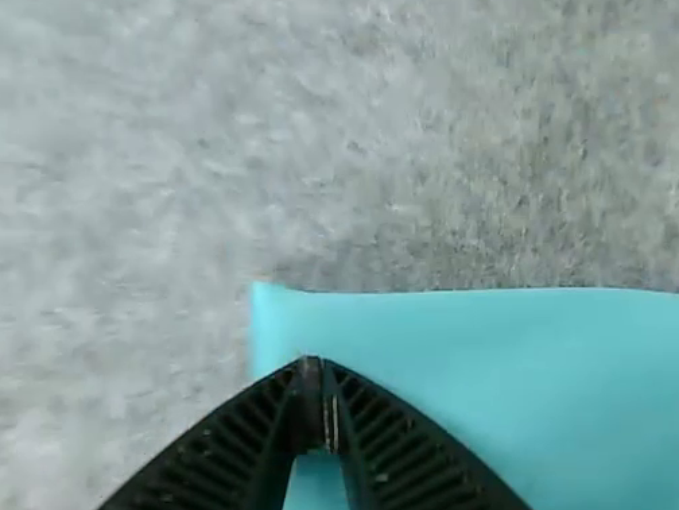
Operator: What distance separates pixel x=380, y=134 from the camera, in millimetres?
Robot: 148 mm
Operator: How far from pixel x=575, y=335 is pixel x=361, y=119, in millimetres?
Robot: 69 mm
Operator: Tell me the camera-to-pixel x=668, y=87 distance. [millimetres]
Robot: 152 mm
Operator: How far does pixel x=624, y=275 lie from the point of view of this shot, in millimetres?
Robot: 148 mm
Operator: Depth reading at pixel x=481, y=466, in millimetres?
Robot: 95 mm
